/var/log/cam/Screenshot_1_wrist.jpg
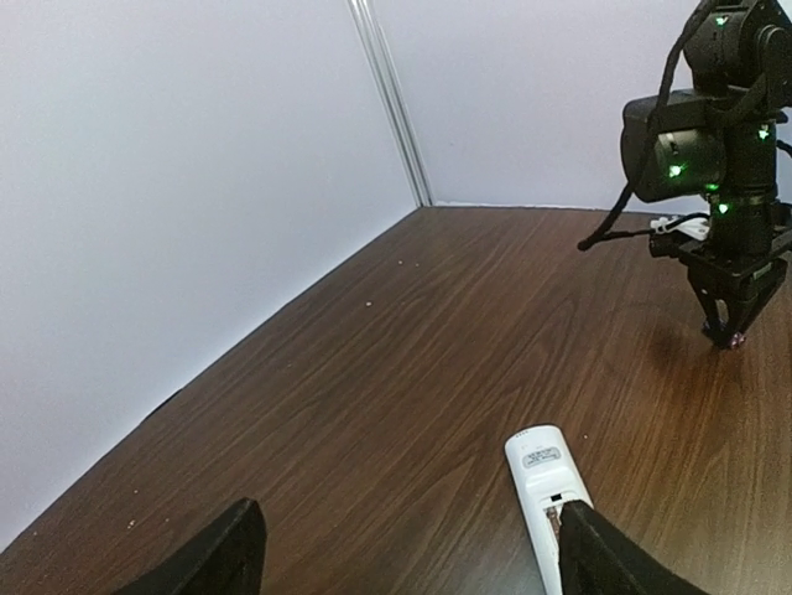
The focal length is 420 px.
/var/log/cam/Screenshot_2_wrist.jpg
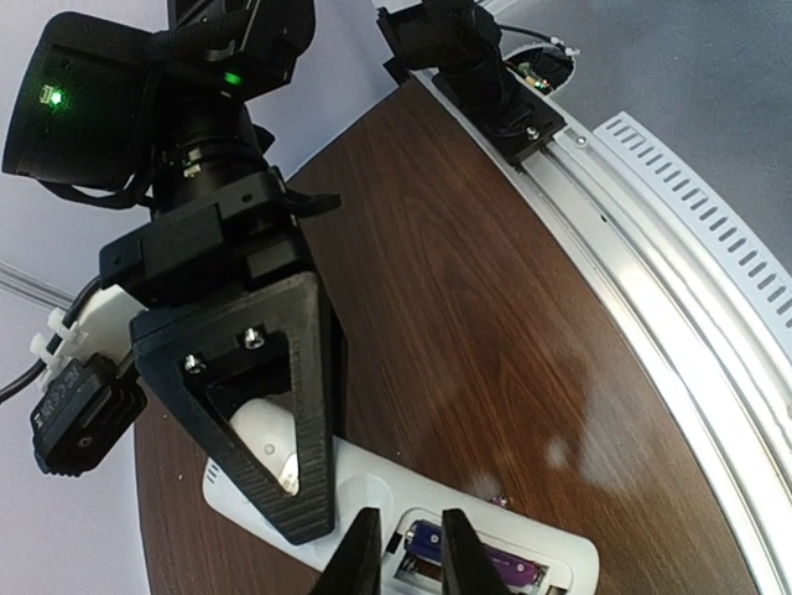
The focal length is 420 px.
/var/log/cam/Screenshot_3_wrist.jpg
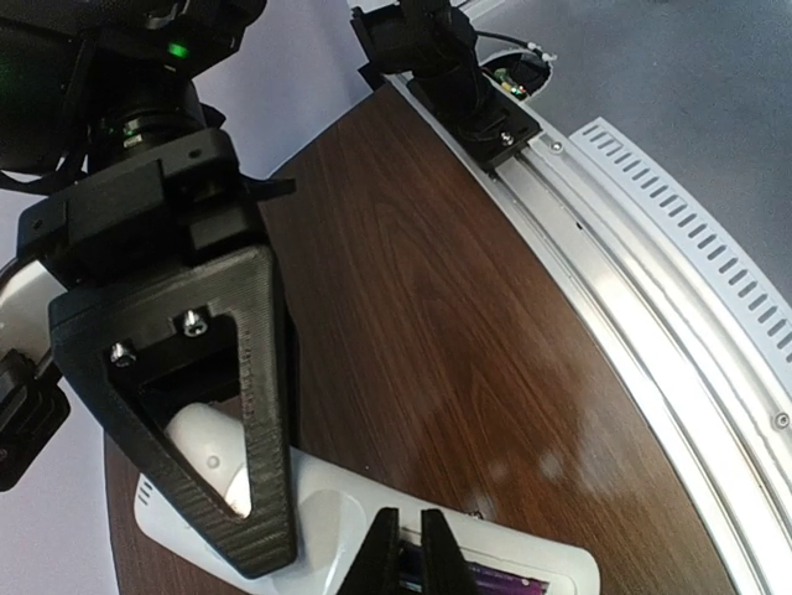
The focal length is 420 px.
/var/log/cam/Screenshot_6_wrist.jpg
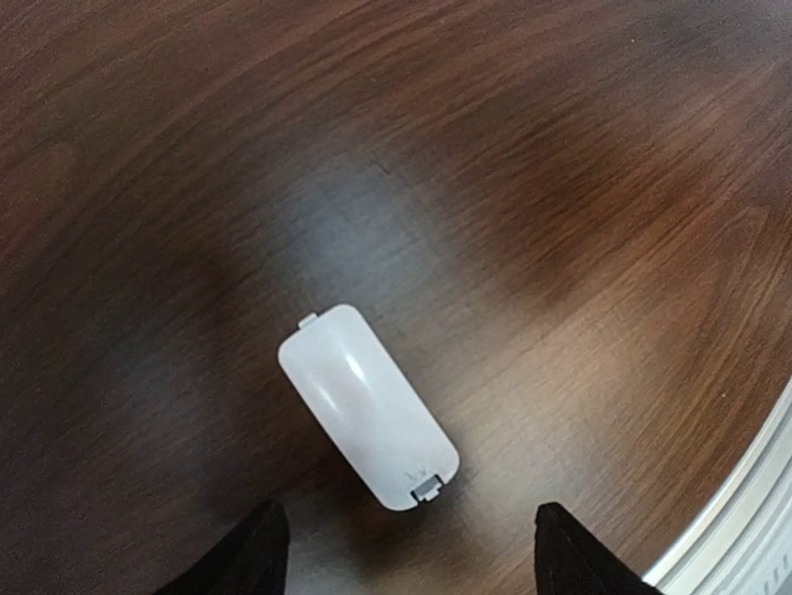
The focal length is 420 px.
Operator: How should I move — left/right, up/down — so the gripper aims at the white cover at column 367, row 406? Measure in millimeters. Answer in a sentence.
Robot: Move the gripper 12 millimetres to the left and 13 millimetres up.
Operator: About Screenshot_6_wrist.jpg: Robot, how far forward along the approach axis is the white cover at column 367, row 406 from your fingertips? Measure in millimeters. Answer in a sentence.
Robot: I'd say 32 millimetres.
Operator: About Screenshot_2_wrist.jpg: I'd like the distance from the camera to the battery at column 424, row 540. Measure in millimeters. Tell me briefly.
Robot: Roughly 112 millimetres.
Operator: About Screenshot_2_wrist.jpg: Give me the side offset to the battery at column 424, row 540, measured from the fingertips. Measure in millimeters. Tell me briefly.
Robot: 4 millimetres to the right.
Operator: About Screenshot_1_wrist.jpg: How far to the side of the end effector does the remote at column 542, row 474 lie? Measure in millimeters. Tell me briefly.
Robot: Estimate: 90 millimetres to the right.
